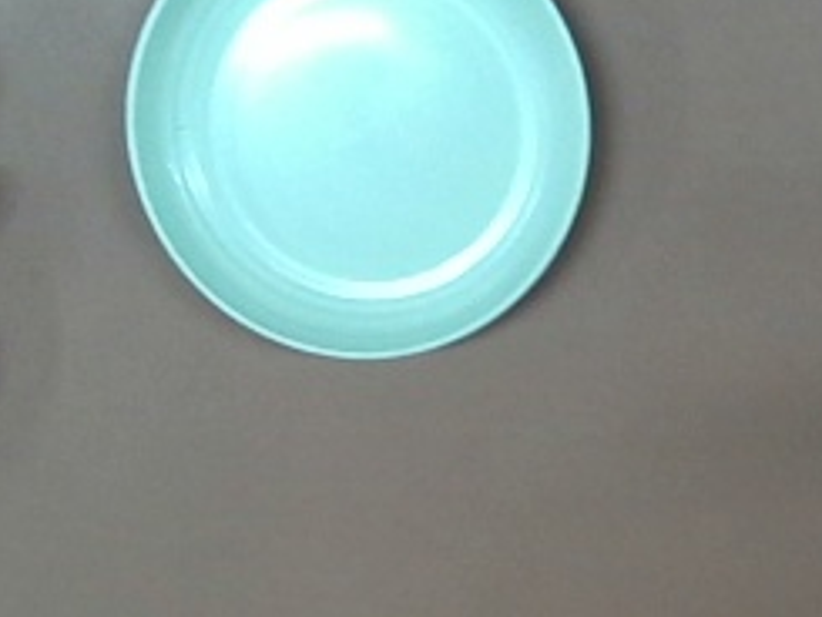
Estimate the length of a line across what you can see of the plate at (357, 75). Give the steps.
Physical span ≈ 19.8 cm
Edge pixels: (129, 124), (588, 124)
Span in the image = 588 - 129 = 459 px
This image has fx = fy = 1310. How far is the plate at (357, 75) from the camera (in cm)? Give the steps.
Depth = focal length · physical span / span in the image = 1310 · 19.8 / 459 = 56.5 cm
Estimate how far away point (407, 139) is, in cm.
57.1
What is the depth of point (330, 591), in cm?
63.2
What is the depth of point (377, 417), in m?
0.610
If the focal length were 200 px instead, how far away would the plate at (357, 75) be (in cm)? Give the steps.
Depth = focal length · physical span / span in the image = 200 · 19.8 / 459 = 8.6 cm
